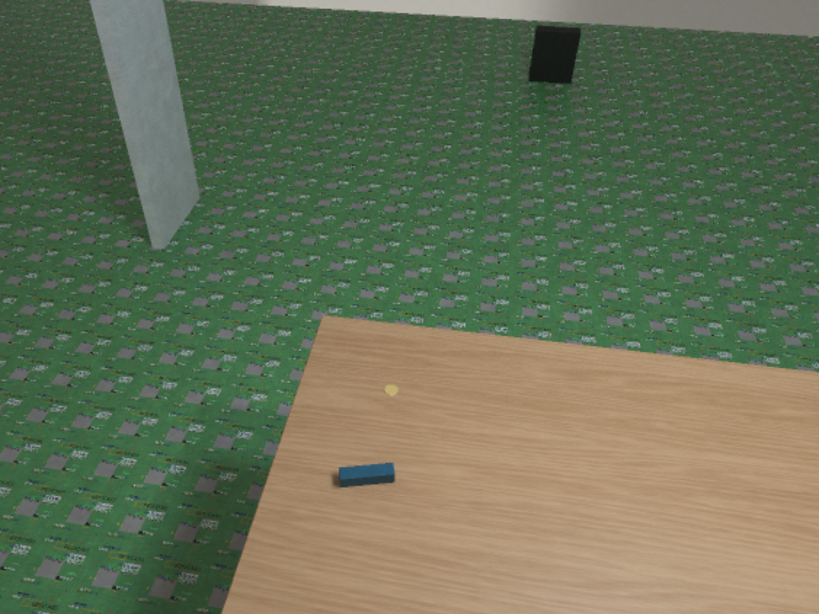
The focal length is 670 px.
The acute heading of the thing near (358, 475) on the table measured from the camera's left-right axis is 9°.
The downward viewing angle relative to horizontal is 41°.
